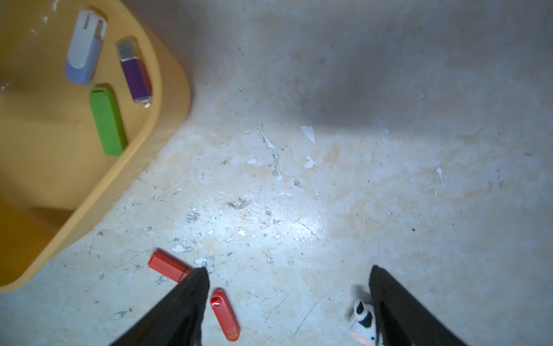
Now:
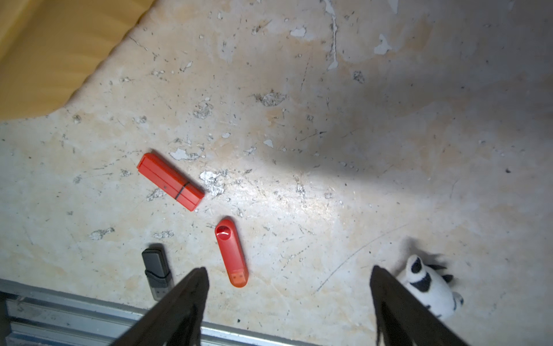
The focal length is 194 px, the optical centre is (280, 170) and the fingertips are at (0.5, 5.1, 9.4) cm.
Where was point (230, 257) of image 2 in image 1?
[224, 319]
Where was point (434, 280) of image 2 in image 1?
[374, 317]
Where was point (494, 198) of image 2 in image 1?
[409, 248]
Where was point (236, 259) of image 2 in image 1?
[229, 320]
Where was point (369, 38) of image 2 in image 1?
[300, 159]
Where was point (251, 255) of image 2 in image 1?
[240, 314]
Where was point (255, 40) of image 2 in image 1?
[224, 169]
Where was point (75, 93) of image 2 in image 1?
[100, 219]
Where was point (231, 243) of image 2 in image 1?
[223, 307]
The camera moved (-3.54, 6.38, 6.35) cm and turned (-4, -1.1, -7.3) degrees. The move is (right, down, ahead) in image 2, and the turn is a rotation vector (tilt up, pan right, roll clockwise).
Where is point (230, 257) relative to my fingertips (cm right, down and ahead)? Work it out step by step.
Same point in image 1: (224, 319)
Lens distortion: small, but non-square pixels can throw off triangulation
Depth ~ 17.4 cm
Right of the camera ~ -4.5 cm
Down from the camera ~ 7.3 cm
Offset = (right, down, depth) - fingertips = (-4.5, 7.3, 17.4) - (0.5, 5.1, 9.4) = (-5.0, 2.2, 8.0) cm
Would the fingertips close on that exact spot? no
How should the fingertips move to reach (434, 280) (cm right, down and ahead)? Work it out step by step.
Same point in image 1: (374, 317)
Lens distortion: small
Without the rotation = (374, 317) rotated by (4, 1.1, 7.3) degrees = (356, 308)
Parallax in x = 356 - 434 = -78 px
Pixels from centre = 356 - 280 = 76 px
Depth = (focal length * move right - pixels from centre * move ahead) / parallax = (194 * (-3.54) - 76 * 6.35) / (-78) = (-686.76 - 482.6) / (-78) = -1169.36 / (-78) = 15.0 cm
Right of the camera ~ 11.9 cm
Down from the camera ~ 8.0 cm
Offset = (right, down, depth) - fingertips = (11.9, 8.0, 15.0) - (0.5, 5.1, 9.4) = (11.4, 2.9, 5.6) cm
Would the fingertips close on that exact spot? no
